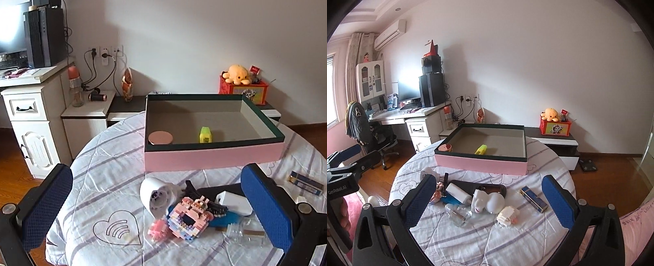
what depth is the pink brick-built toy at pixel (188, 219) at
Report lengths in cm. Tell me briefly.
Depth: 25 cm.
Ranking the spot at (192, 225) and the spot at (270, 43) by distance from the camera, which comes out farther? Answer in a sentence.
The spot at (270, 43) is the more distant one.
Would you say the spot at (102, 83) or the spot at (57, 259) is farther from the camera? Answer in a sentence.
I think the spot at (102, 83).
